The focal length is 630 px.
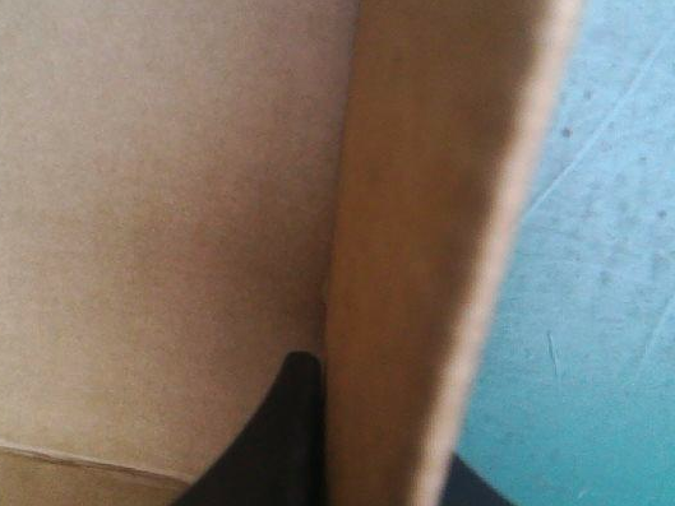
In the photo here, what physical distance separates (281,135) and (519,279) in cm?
6.8

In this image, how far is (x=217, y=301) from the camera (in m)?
0.156

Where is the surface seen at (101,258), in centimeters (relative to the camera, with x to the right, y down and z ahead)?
(-5.8, 0.1, 15.4)

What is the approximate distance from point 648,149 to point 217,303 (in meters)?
0.108

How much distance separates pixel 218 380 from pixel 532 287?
0.271 feet

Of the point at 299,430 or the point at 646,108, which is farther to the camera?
the point at 646,108

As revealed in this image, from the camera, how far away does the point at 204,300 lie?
15.6 cm

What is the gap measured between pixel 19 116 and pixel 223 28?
52mm

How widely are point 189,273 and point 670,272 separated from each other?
11.7cm

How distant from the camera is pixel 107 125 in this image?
145mm

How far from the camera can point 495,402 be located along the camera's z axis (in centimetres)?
16.7

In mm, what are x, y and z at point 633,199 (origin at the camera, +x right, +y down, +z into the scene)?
(70, -13, 151)

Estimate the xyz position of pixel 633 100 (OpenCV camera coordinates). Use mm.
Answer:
(67, -35, 144)

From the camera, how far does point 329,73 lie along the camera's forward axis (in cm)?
14.1

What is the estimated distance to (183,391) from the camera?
164 mm

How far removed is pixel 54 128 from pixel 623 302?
5.62 inches

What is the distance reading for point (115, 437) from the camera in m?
0.169

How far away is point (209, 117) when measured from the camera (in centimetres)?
14.4

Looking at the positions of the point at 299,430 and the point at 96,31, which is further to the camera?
the point at 96,31

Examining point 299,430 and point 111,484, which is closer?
point 299,430

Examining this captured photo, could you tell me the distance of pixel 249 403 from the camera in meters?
0.164
